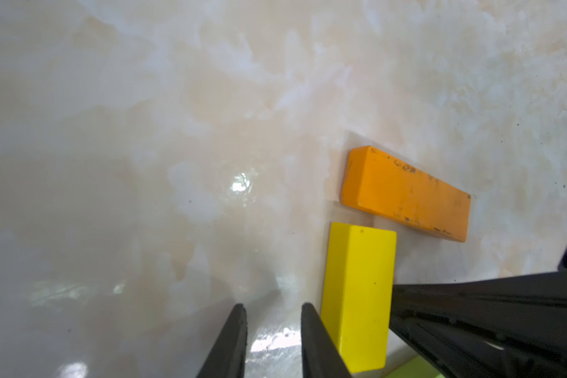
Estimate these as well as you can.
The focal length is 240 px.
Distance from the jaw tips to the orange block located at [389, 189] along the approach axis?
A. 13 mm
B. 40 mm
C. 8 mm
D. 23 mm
B
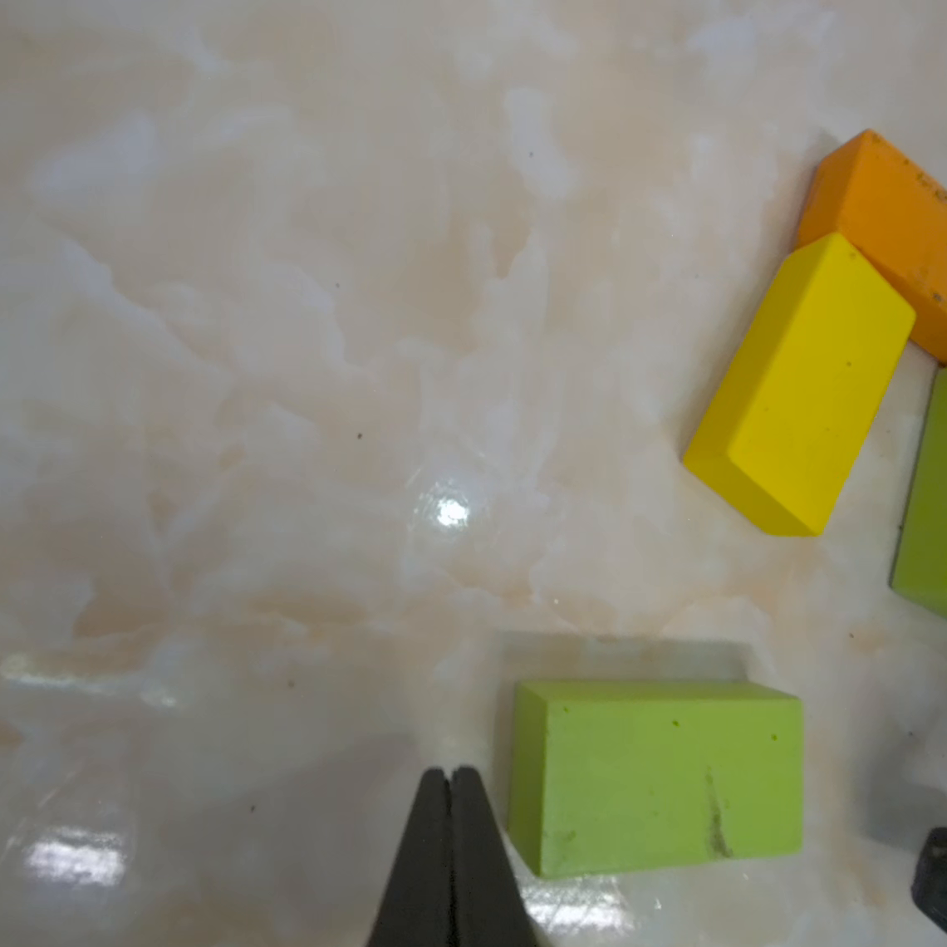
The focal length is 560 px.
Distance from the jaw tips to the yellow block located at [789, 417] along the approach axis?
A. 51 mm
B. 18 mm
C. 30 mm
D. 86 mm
A
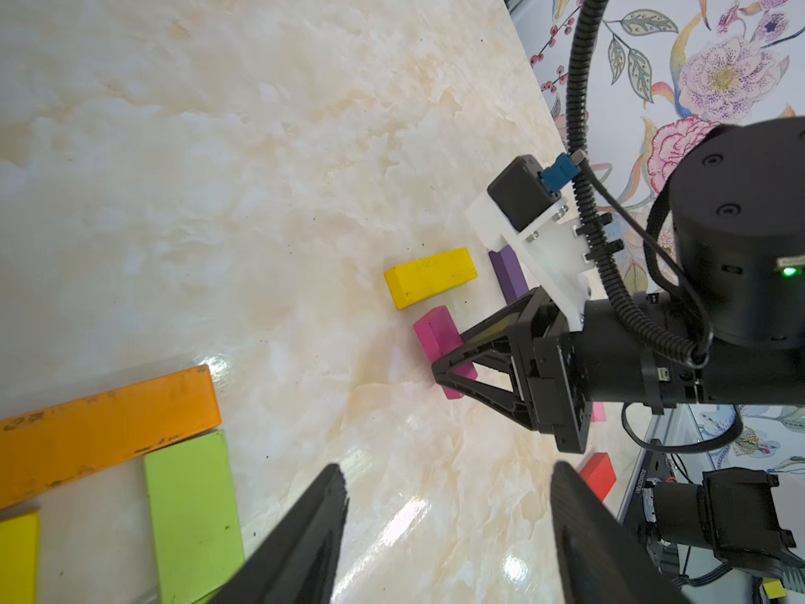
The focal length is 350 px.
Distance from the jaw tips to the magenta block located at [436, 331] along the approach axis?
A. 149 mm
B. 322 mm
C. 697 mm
A
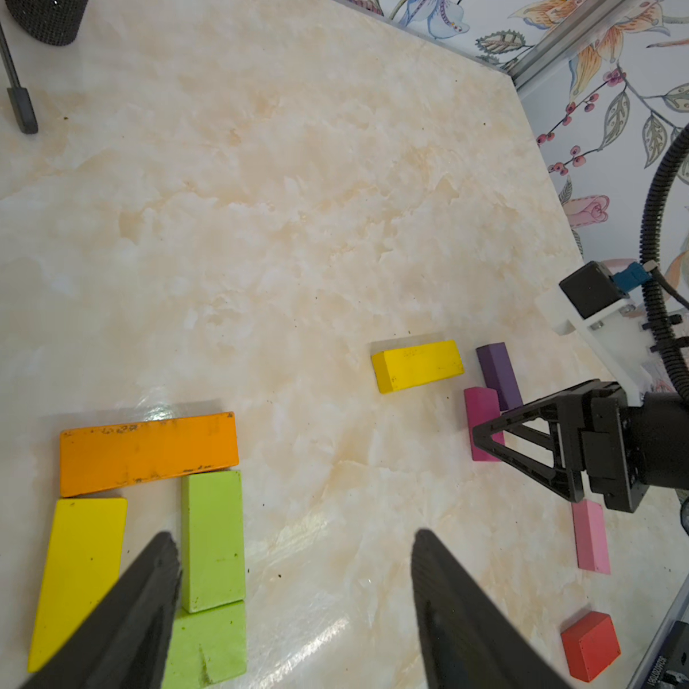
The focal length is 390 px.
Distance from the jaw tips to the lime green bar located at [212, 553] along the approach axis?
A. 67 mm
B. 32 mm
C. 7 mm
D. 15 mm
A
